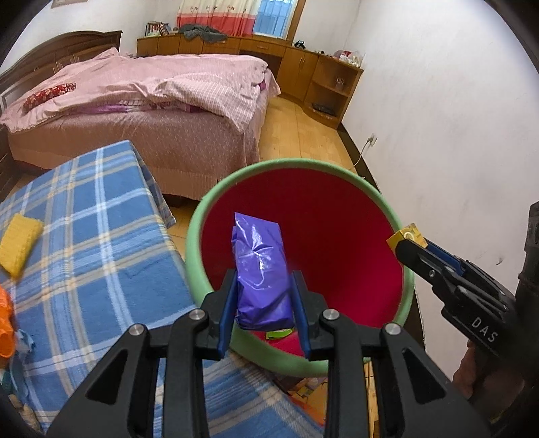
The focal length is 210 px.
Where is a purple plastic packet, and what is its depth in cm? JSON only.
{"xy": [261, 270], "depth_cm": 11.2}
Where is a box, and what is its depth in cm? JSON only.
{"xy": [406, 236], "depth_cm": 13.9}
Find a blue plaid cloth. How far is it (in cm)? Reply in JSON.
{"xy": [94, 243], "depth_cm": 15.1}
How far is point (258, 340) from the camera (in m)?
0.115
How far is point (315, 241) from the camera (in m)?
0.334
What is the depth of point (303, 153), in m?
1.531
